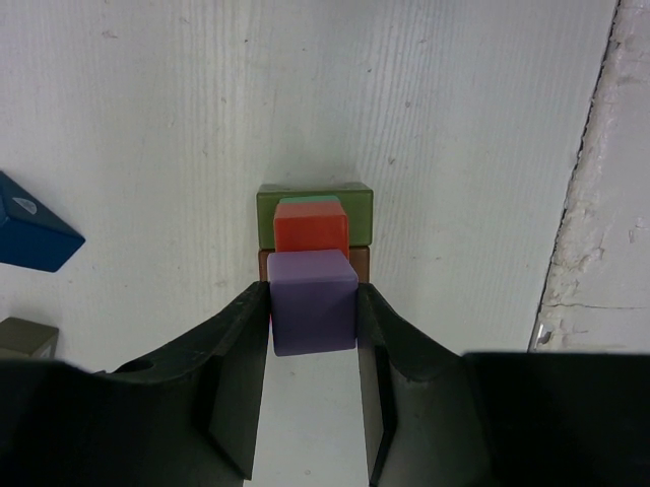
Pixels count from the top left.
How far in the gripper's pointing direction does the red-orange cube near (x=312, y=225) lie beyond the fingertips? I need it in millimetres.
Roughly 31 mm.
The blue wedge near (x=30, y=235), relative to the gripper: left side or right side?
My answer: left.
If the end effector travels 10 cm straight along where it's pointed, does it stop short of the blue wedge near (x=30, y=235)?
No
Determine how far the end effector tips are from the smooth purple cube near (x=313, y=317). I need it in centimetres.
About 0.7 cm.
